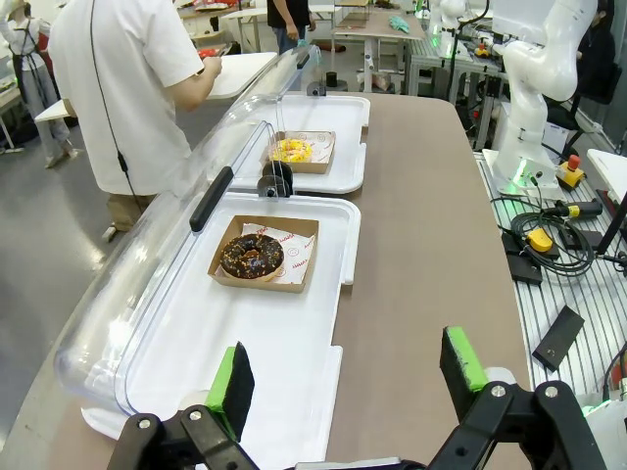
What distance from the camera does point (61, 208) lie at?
2.139 m

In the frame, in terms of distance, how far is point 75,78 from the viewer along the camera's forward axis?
647 millimetres

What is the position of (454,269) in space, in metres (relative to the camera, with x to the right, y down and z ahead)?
(0.218, 0.046, 0.516)

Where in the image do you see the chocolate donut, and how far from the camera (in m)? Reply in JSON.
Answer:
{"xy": [253, 257], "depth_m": 0.511}

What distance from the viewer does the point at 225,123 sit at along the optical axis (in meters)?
0.502

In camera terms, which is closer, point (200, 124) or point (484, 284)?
point (484, 284)

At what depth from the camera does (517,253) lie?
2.315 feet

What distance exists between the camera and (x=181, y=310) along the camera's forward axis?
1.555 feet

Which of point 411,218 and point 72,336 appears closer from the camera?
point 72,336

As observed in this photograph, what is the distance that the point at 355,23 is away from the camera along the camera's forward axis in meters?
2.117

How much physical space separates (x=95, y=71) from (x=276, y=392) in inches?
29.72

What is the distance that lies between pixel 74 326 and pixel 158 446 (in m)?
0.253

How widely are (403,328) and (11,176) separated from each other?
3.920 m

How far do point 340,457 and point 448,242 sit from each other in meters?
0.377

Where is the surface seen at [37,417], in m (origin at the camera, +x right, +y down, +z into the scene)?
(-1.211, 0.784, 1.076)

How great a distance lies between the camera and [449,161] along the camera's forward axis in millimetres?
735

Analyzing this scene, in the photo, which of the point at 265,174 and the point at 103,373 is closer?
the point at 103,373

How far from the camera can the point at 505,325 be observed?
43.7cm
